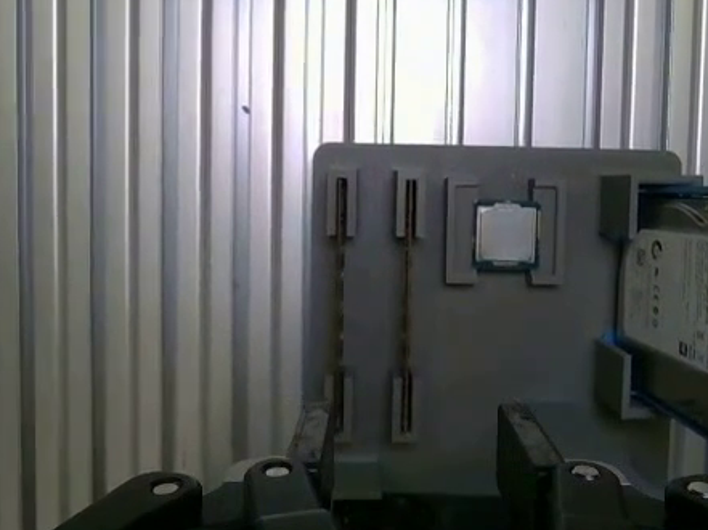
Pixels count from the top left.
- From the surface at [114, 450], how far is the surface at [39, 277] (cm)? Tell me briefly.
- Just about 10.7 centimeters.
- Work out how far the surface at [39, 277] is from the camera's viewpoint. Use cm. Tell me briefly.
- Looks like 35.7 centimeters.
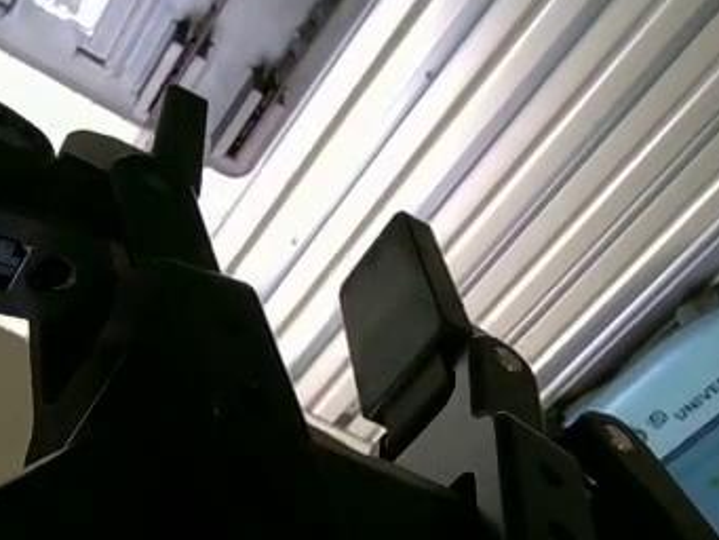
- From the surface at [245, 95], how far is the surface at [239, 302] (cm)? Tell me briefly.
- Just about 24.4 centimeters.
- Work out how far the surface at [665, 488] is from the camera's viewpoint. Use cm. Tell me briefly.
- Looks like 11.0 centimeters.
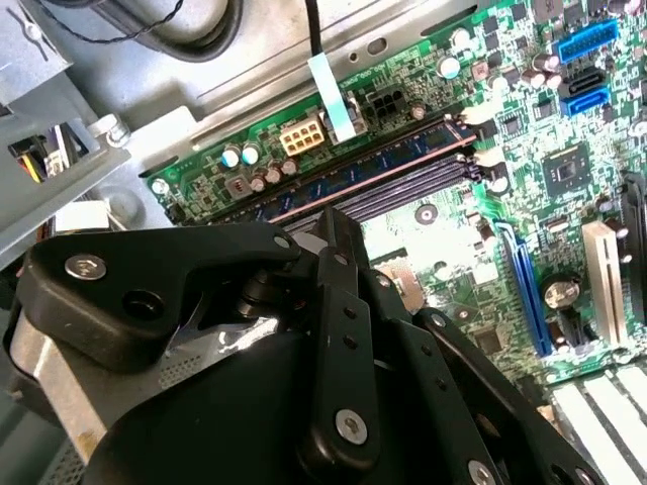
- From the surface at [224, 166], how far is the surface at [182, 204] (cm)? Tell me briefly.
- Just about 3.3 centimeters.
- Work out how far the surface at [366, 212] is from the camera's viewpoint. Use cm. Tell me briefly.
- Looks like 20.4 centimeters.
